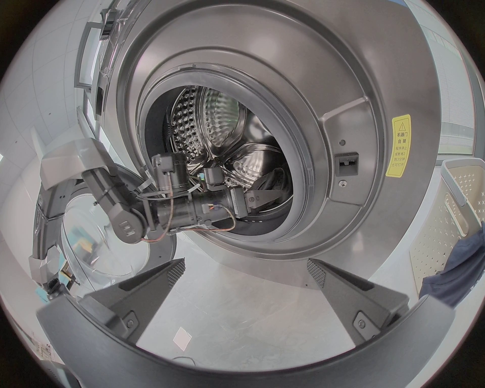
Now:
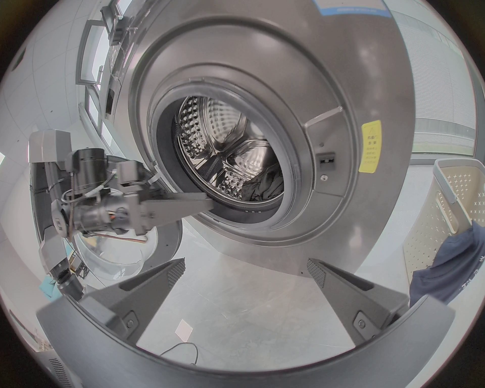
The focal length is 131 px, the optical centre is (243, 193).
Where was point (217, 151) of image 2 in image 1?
[214, 156]
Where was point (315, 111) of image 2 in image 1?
[335, 101]
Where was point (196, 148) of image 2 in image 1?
[192, 152]
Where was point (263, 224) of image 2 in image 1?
[266, 237]
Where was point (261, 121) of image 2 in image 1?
[269, 115]
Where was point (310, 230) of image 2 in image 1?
[319, 243]
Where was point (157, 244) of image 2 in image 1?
[149, 256]
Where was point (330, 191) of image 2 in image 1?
[347, 199]
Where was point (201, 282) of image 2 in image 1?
[198, 293]
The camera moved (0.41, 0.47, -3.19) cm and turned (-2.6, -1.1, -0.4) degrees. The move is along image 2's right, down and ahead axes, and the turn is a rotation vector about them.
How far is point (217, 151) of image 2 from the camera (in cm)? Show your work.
Match in image 1: (214, 156)
Lens distortion: small
Without the rotation = (214, 156) rotated by (2.6, 1.1, 0.4) degrees = (217, 149)
Disparity in y = 149 - 151 = -2 px, too small to triangulate
Estimated depth ≈ 58.1 cm
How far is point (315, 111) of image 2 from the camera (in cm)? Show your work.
Match in image 1: (335, 101)
Lens distortion: too large to triangulate
Estimated depth ≈ 10.0 cm
